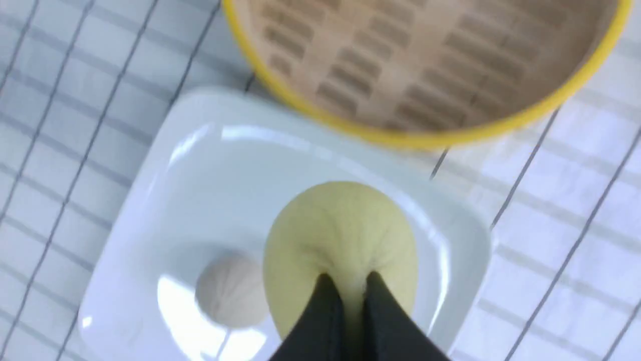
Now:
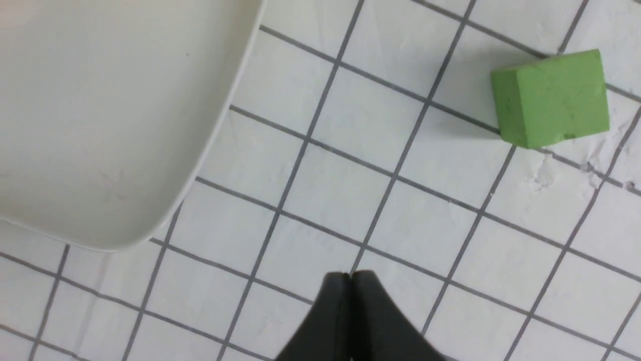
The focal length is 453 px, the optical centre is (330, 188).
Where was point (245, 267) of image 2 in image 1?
out of view
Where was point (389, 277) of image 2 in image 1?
out of view
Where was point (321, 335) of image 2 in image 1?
on the gripper
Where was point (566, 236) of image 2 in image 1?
out of view
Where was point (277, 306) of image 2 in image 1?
out of view
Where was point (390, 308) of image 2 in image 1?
on the gripper
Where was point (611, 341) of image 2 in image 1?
out of view
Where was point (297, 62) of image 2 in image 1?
out of view
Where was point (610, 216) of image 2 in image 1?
out of view
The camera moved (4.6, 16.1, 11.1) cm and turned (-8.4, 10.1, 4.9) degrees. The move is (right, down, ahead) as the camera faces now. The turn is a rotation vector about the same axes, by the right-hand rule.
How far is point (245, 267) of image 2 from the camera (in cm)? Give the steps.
In image 1: out of view, so can't triangulate
Depth by eye ≈ 24.3 cm
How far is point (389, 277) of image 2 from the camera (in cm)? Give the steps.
In image 1: out of view, so can't triangulate
Depth by eye ≈ 24.1 cm
